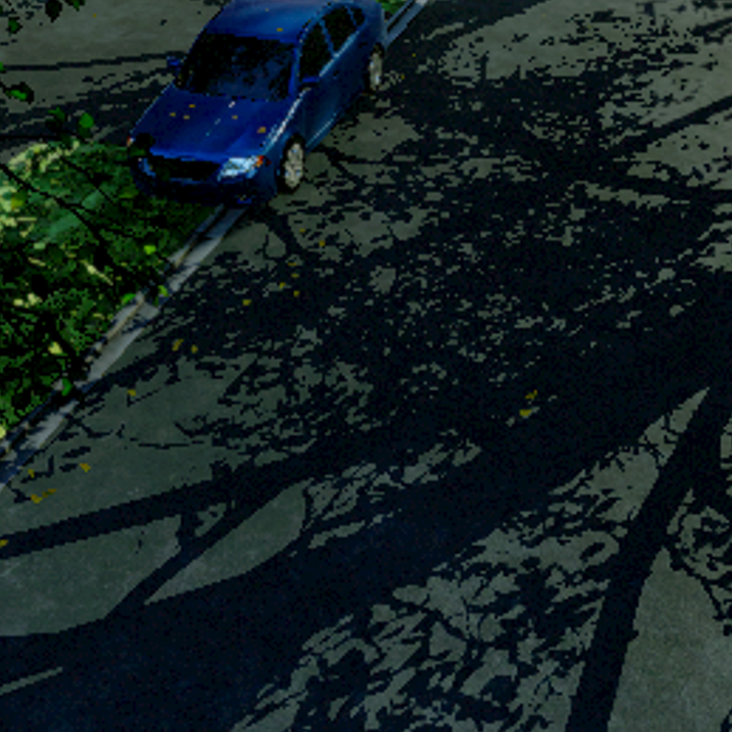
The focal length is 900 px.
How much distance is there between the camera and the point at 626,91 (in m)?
12.0

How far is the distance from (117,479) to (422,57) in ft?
27.9

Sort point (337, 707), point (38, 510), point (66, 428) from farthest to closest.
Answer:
point (66, 428)
point (38, 510)
point (337, 707)

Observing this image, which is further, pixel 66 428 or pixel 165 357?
pixel 165 357

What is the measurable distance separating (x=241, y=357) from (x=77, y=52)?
7836 mm

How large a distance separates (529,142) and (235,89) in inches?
140

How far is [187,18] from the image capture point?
14.9 metres

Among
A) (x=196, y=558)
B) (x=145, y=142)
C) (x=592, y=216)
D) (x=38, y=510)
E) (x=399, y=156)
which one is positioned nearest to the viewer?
(x=145, y=142)

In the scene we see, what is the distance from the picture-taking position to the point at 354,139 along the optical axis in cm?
1155

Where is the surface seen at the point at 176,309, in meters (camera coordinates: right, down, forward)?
(-1.75, -0.57, 9.18)

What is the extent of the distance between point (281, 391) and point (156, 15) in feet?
31.1

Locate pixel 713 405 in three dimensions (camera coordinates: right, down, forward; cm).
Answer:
(296, 33, 731)

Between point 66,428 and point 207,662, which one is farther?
point 66,428

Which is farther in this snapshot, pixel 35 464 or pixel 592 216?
pixel 592 216

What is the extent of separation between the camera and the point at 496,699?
18.6 feet

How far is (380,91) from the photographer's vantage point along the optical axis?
41.3 ft

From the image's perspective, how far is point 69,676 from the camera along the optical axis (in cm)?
625

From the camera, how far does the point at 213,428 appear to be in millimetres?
7830

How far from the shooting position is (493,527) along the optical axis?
21.9 ft

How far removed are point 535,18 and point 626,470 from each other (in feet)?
32.5

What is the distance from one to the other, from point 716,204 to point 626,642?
18.8ft

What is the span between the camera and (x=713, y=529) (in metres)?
6.37

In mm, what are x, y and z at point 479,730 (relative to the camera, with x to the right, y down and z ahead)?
(714, 2190, 5531)
